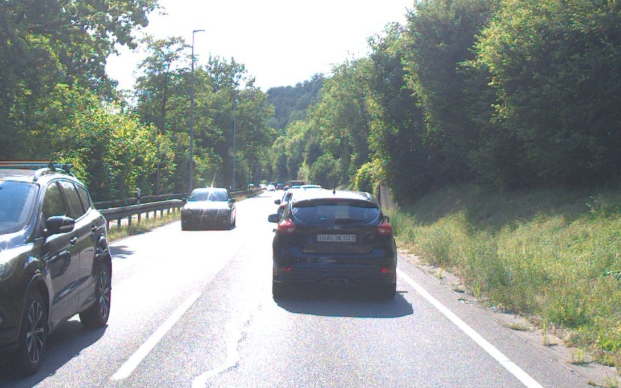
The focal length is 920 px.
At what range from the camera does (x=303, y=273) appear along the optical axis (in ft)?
40.7

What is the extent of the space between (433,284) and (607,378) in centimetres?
697

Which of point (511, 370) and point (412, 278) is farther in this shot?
point (412, 278)

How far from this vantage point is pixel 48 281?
9082 millimetres

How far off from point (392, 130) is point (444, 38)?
11.9 meters

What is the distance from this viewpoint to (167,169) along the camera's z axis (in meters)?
63.1

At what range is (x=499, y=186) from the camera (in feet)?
94.3

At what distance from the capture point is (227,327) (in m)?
10.0

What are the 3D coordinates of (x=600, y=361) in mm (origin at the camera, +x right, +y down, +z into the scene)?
(2591, 1426, 8202)

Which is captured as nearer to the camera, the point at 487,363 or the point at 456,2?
the point at 487,363

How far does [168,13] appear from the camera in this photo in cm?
4446

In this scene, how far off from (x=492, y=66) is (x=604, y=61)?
440cm

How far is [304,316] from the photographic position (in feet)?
36.1

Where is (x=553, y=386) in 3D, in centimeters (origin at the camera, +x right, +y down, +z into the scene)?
(189, 143, 715)

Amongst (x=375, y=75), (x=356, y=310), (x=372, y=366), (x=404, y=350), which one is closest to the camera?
(x=372, y=366)

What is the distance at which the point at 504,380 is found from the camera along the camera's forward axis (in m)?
7.34

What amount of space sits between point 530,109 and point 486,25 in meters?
6.39

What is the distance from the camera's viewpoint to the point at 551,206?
2130 centimetres

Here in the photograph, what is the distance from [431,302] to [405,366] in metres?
4.54

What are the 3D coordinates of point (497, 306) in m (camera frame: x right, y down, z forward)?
(2.48, 1.41, 12.10)

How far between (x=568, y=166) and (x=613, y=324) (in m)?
14.0

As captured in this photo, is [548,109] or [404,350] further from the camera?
[548,109]

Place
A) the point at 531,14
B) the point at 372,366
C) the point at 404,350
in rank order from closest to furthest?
the point at 372,366 < the point at 404,350 < the point at 531,14
